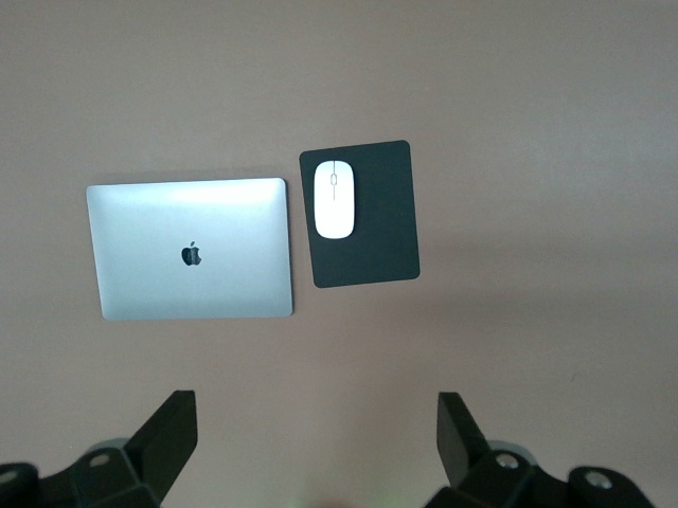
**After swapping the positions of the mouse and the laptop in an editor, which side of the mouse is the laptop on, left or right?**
right

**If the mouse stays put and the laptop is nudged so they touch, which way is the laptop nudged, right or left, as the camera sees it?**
right

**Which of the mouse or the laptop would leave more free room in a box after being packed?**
the mouse

